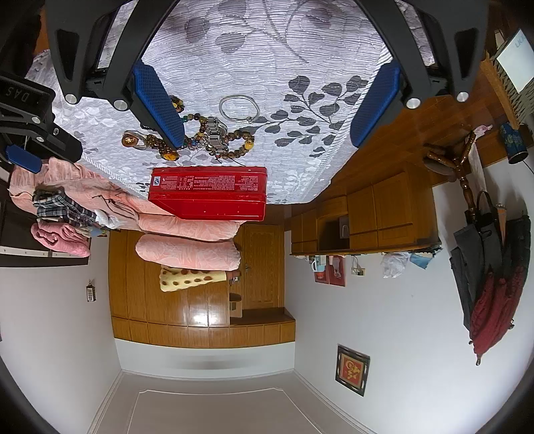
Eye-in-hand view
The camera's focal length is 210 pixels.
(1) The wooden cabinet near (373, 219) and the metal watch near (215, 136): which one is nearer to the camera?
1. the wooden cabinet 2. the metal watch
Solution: 2
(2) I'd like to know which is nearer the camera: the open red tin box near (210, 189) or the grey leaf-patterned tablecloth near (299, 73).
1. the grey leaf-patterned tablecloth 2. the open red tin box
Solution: 1
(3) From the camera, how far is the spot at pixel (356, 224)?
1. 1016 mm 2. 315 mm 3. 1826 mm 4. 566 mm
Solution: 3
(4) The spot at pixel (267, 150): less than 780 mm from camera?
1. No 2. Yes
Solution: 2
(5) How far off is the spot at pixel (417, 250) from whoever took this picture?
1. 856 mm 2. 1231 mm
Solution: 2
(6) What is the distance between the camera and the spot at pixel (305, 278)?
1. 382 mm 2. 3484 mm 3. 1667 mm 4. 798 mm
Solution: 2
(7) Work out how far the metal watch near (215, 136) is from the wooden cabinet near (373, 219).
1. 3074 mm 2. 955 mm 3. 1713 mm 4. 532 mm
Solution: 3
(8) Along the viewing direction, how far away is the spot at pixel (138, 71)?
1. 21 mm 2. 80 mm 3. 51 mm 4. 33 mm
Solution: 3
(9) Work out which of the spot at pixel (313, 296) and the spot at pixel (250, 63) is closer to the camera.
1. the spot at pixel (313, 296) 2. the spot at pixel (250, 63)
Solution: 2
